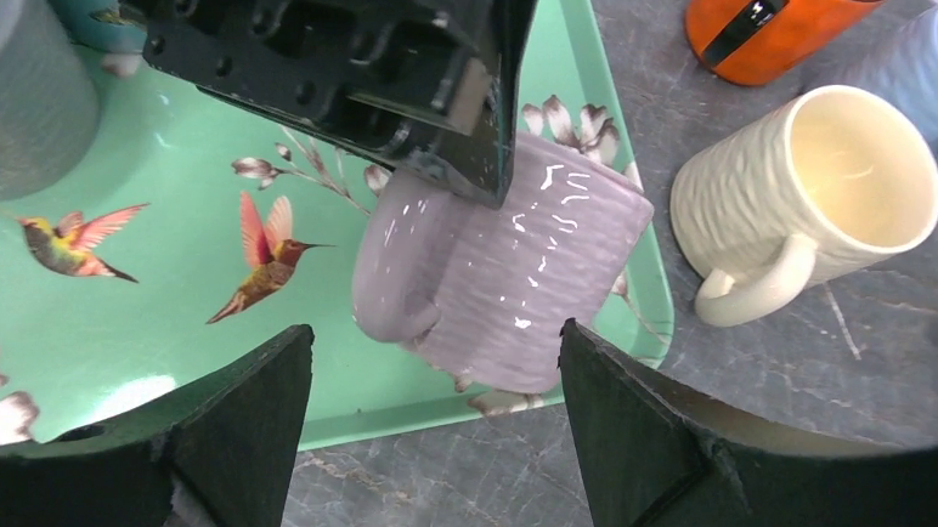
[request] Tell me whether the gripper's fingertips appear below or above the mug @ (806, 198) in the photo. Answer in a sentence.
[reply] In the photo, the gripper's fingertips are below the mug @ (806, 198).
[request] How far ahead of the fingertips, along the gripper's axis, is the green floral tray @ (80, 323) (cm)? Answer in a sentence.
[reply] Projected onto the approach axis, the distance from the fingertips to the green floral tray @ (80, 323) comes to 5.1 cm.
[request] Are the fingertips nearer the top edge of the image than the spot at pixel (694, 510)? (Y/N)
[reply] Y.
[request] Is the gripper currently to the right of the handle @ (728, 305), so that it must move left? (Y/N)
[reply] N
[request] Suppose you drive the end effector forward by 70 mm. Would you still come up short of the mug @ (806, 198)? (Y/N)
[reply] Y
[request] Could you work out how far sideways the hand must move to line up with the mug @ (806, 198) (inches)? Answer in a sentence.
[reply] The side offset from the fingertips to the mug @ (806, 198) works out to 6.7 in to the right.
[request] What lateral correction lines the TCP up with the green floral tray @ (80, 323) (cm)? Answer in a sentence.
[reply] Measured sideways from the fingers, the position of the green floral tray @ (80, 323) is 16.1 cm to the left.
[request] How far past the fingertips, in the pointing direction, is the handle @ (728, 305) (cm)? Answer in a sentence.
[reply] The handle @ (728, 305) lies ahead of the gripper tips, along the gripper axis, by 7.2 cm.
